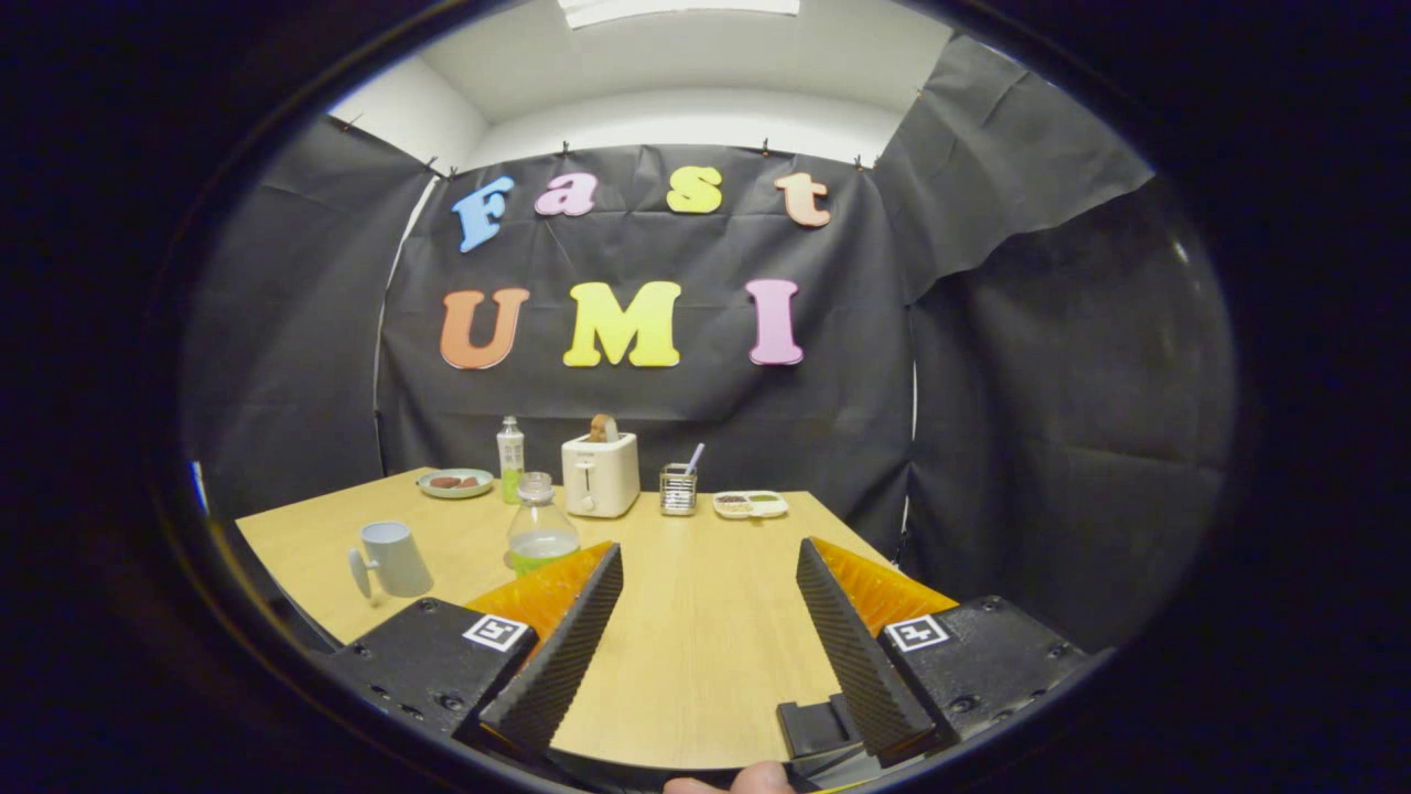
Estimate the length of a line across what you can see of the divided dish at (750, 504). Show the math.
Real size ≈ 15.9 cm
Opposite edges: (713, 505), (787, 505)
Size in pixels = 787 − 713 = 74 px
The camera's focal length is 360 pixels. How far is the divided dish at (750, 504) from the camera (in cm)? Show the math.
Depth = focal length × real size / size in pixels = 360 × 15.9 / 74 = 77.4 cm
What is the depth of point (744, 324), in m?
1.013
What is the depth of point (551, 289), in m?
0.978
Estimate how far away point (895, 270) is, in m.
0.991
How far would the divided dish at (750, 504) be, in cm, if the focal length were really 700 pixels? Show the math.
Depth = focal length × real size / size in pixels = 700 × 15.9 / 74 = 150.4 cm
